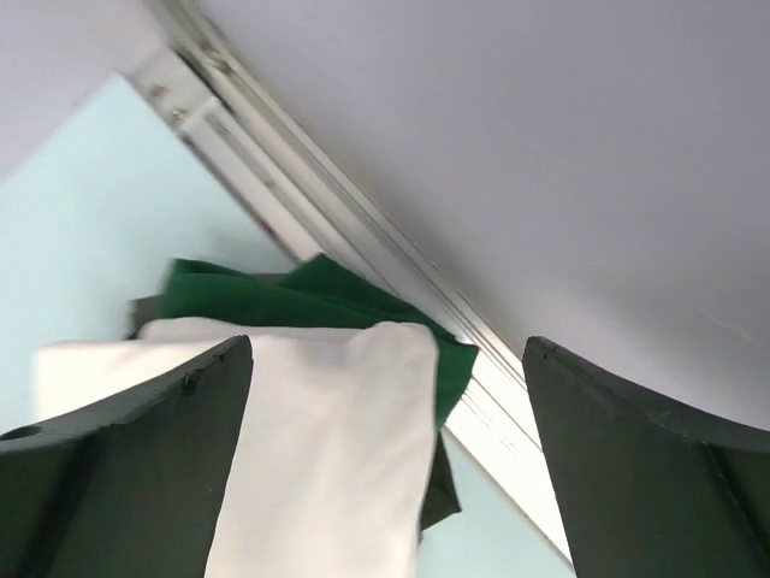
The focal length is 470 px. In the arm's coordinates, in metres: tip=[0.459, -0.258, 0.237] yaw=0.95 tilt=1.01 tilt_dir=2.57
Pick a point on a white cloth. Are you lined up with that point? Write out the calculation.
White cloth: pixel (327, 481)
Going straight down, the gripper lands at: (407, 347)
Offset right in the image ≈ -0.045 m
Offset up in the image ≈ -0.074 m
Image right, in the arm's axes = (cos(yaw), sin(yaw)) = (cos(0.95), sin(0.95)) = (0.582, 0.813)
Image up, in the arm's axes = (-sin(yaw), cos(yaw)) = (-0.813, 0.582)
Move = offset right × image right + offset up × image up = -0.045 × (0.582, 0.813) + (-0.074) × (-0.813, 0.582) = (0.034, -0.080) m
Goal = tip + move = (0.459, -0.258) + (0.034, -0.080) = (0.493, -0.338) m
Length of the move = √(0.034² + (-0.080)²) = 0.087 m
Lined up (within 0.02 m)? 0.087 ≥ 0.02, so no
